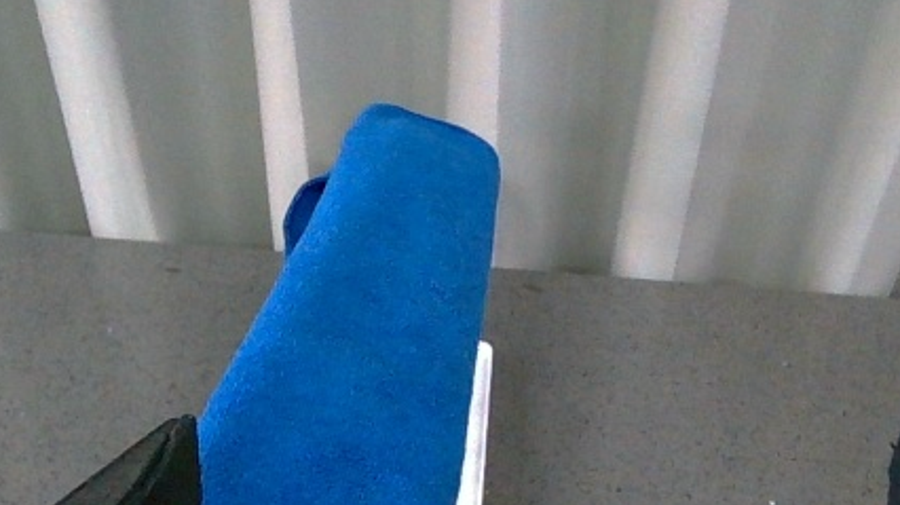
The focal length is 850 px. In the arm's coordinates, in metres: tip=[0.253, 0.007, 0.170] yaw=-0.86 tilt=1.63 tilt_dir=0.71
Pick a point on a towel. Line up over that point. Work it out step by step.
Towel: at (358, 349)
Going straight down, the gripper lands: below the picture
Offset right in the picture ≈ -0.046 m
Offset up in the picture ≈ 0.211 m
Picture right, in the arm's axes = (cos(yaw), sin(yaw)) = (cos(-0.86), sin(-0.86)) = (0.652, -0.758)
Picture up, in the arm's axes = (-sin(yaw), cos(yaw)) = (0.758, 0.652)
Move = offset right × picture right + offset up × picture up = -0.046 × (0.652, -0.758) + 0.211 × (0.758, 0.652) = (0.130, 0.172) m
Goal = tip + move = (0.253, 0.007) + (0.130, 0.172) = (0.383, 0.179) m
Length of the move = √(0.130² + 0.172²) = 0.216 m
Already lined up (within 0.02 m)? 0.216 ≥ 0.02, so no
